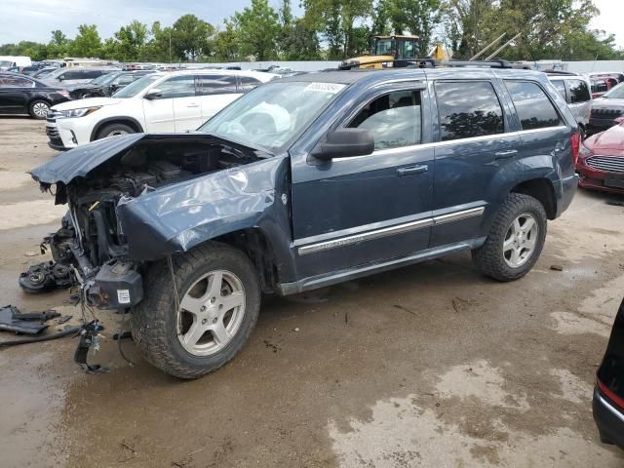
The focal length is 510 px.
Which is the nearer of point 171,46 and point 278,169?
point 278,169

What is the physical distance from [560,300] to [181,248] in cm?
348

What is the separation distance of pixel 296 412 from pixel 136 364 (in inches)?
47.1

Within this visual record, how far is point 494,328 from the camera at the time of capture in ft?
13.3

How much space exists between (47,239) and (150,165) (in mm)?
987

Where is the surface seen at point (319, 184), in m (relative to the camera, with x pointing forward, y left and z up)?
(3.47, -0.05, 0.33)

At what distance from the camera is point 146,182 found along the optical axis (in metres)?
3.55

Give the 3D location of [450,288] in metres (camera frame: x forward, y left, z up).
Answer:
(4.78, -1.29, -0.50)

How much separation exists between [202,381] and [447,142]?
2.57m

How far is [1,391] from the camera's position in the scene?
3135 mm

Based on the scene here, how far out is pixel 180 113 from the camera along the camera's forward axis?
10.5m

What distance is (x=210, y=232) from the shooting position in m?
2.97

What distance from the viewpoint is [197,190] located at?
3.01 m

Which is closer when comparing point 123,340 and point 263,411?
point 263,411

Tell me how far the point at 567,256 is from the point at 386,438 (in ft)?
13.0

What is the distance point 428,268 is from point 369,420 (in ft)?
8.45

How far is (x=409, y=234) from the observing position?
401cm

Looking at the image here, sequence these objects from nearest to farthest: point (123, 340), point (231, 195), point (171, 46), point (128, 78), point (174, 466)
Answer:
point (174, 466) < point (231, 195) < point (123, 340) < point (128, 78) < point (171, 46)

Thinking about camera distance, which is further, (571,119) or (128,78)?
(128,78)

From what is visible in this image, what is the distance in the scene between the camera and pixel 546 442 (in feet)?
9.16

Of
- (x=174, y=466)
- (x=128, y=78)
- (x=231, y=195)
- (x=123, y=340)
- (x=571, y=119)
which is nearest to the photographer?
(x=174, y=466)

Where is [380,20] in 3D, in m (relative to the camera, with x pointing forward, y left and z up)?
(51.28, -6.87, 21.29)

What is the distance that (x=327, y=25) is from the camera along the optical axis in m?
53.6
